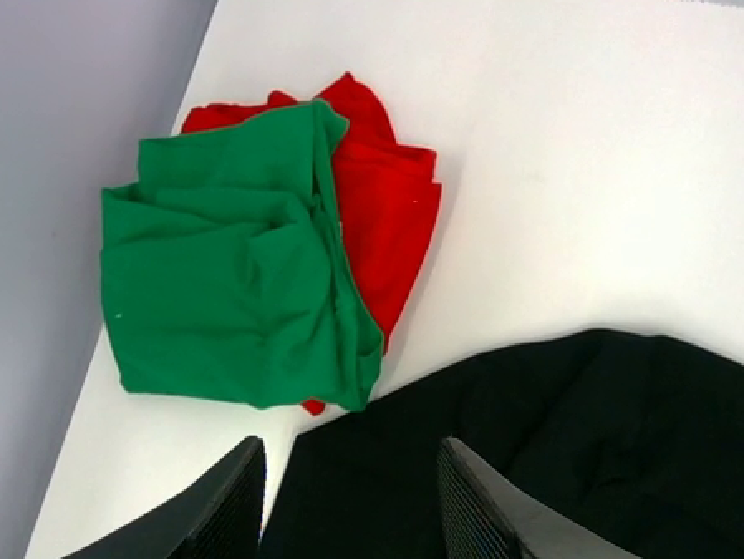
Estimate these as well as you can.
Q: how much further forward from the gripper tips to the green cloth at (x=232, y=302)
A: About 277 mm.
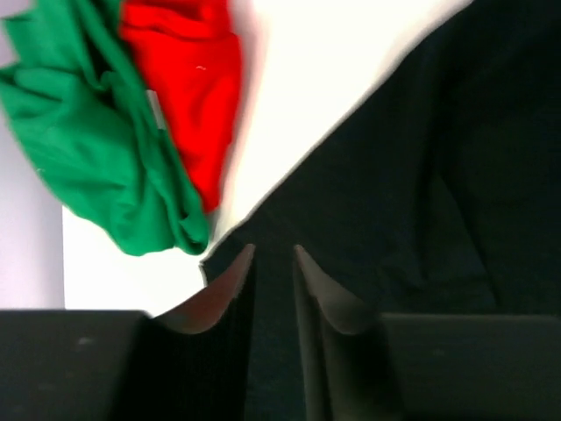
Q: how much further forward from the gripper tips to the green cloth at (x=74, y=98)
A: About 126 mm.
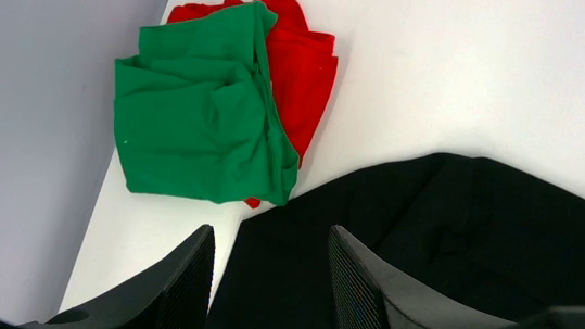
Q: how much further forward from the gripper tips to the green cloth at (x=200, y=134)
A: About 280 mm.
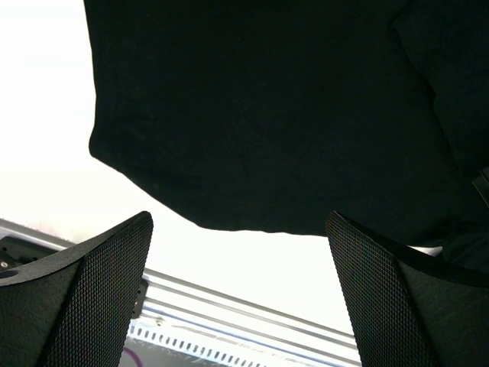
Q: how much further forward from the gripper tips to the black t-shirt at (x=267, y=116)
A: About 166 mm.
